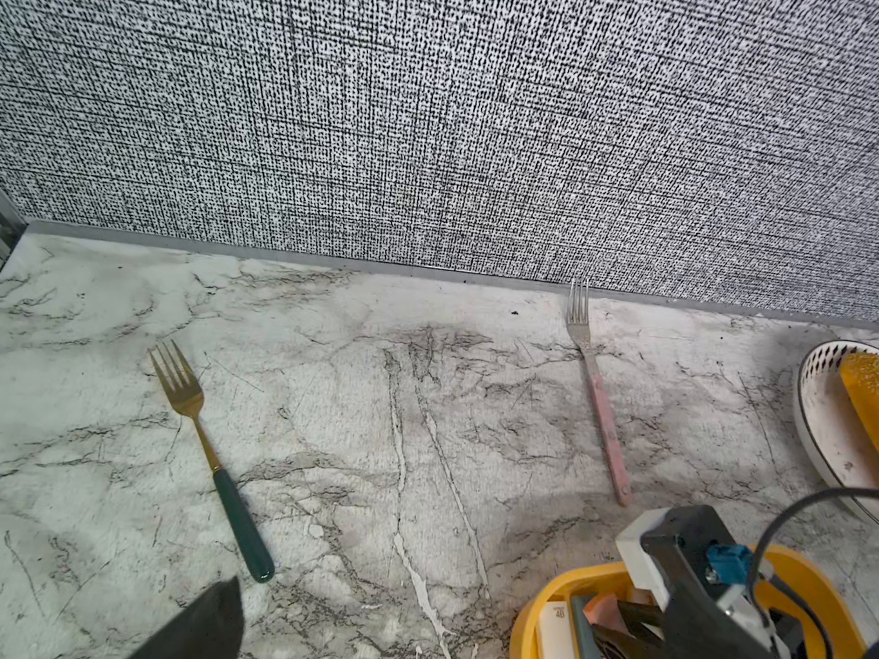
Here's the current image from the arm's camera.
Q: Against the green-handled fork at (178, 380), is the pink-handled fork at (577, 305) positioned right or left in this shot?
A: right
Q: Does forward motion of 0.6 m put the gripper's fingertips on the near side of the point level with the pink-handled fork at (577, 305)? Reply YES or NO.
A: NO
